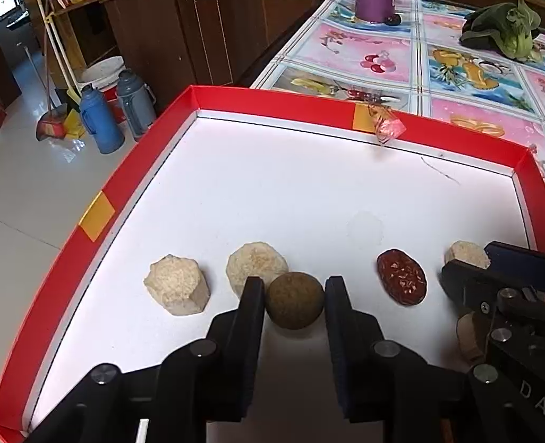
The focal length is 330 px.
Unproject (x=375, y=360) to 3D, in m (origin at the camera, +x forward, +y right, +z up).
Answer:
(0.074, 0.025, -0.035)

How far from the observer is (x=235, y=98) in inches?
8.68

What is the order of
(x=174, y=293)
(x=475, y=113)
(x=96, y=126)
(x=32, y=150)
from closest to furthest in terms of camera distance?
(x=174, y=293)
(x=475, y=113)
(x=96, y=126)
(x=32, y=150)

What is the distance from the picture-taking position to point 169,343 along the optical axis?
13.7 centimetres

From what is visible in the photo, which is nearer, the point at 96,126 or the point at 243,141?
the point at 243,141

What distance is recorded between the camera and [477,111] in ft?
0.787

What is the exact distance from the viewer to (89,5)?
131.5 centimetres

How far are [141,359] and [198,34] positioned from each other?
1.382m

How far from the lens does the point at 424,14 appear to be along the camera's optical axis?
41.1 cm

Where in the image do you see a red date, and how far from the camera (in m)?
(402,283), 0.135 m

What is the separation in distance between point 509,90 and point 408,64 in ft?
0.391

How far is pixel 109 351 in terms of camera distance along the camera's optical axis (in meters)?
0.135

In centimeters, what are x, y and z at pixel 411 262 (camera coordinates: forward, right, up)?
(14.0, 6.4, -1.9)

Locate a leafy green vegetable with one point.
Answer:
[508, 31]

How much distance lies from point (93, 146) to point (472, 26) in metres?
1.726

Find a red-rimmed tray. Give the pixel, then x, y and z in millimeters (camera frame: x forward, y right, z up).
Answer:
(120, 185), at (174, -88, 20)

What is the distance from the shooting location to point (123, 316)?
146mm

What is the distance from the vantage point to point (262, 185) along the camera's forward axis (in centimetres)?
19.3

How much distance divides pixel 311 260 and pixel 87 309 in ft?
0.396

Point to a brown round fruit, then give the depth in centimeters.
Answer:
[296, 307], 11.9 centimeters

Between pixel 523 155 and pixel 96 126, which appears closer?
pixel 523 155
